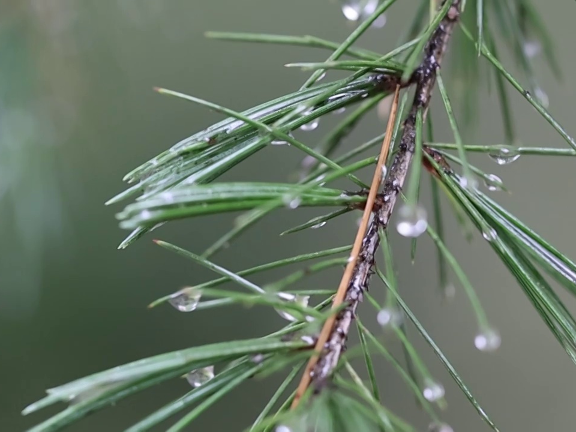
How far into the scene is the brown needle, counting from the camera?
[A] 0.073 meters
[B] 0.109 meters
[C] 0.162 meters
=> A
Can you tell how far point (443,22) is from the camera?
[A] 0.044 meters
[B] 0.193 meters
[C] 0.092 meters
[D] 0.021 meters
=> C
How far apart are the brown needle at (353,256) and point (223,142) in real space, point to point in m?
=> 0.017 meters.
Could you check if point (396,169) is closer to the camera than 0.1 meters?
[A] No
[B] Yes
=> B
